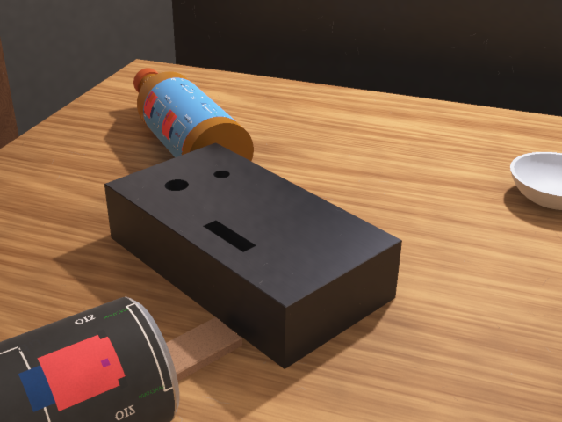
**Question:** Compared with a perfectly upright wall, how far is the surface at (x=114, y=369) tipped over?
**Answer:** 45 degrees.

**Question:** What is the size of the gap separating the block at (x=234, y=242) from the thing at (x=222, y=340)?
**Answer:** 0.5 cm.

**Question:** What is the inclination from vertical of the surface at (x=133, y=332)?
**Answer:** 67 degrees.

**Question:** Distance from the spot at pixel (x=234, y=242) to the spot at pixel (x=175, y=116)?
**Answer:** 19.5 cm.

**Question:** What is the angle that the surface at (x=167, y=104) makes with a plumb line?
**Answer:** 49 degrees.

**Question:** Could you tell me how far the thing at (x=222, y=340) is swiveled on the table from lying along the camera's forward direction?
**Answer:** 48 degrees.

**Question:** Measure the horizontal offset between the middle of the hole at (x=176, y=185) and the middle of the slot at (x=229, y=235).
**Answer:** 8.2 cm.

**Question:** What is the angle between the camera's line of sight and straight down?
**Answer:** 59 degrees.

